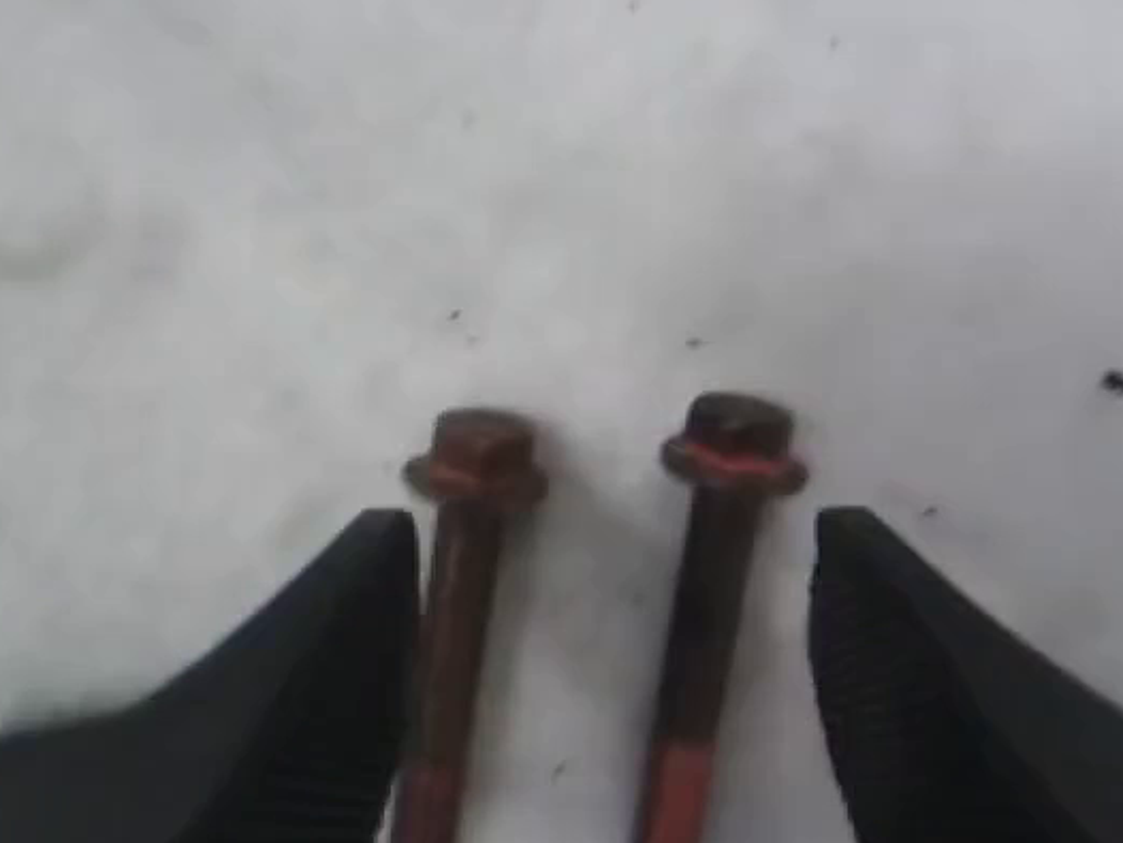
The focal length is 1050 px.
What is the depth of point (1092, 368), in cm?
15.4
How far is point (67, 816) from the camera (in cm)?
6.3
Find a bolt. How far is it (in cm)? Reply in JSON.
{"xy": [481, 479], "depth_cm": 14.3}
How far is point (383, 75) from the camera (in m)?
0.15
